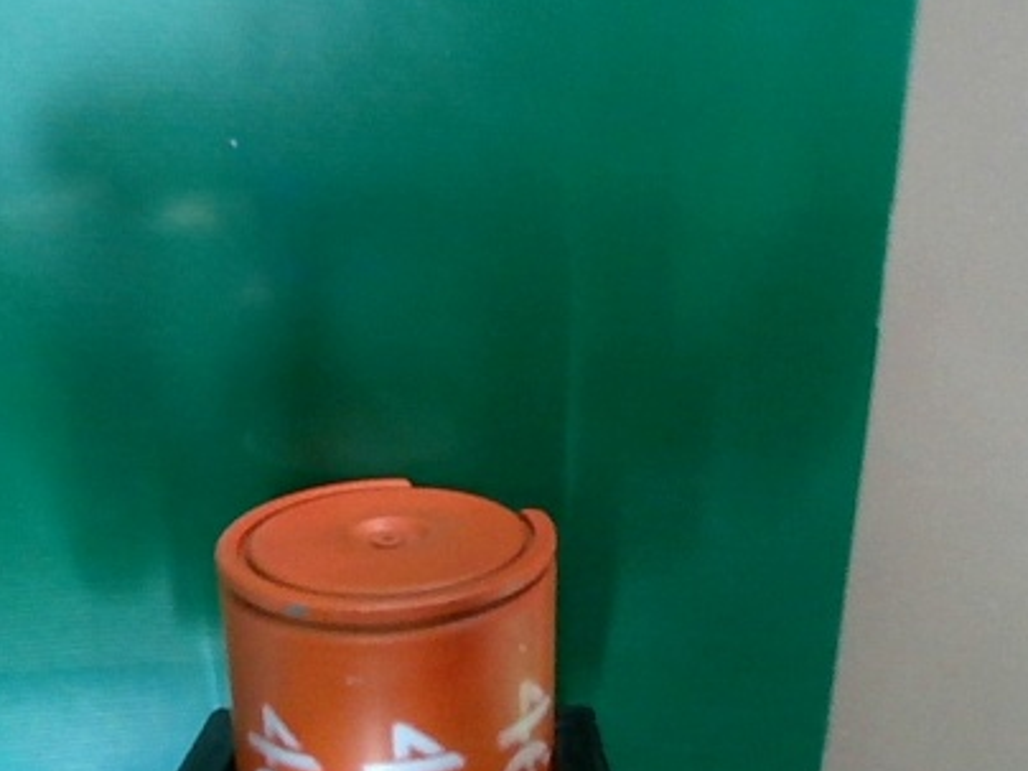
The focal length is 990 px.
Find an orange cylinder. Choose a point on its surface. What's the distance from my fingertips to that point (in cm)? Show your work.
Where the fingertips would meet: at (404, 760), depth ≈ 16.4 cm
Orange cylinder: at (388, 604), depth ≈ 11.4 cm
Ahead = object depth - fingertip depth = 11.4 - 16.4 = -5.0 cm
Right of the fingertips ≈ 0.1 cm
Down from the fingertips ≈ -3.7 cm
Distance = √(ahead² + right² + down²) = √((-5.0)² + 0.1² + (-3.7)²) = 6.2 cm
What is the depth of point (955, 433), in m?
0.239
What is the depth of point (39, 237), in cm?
14.1
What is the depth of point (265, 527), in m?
0.135
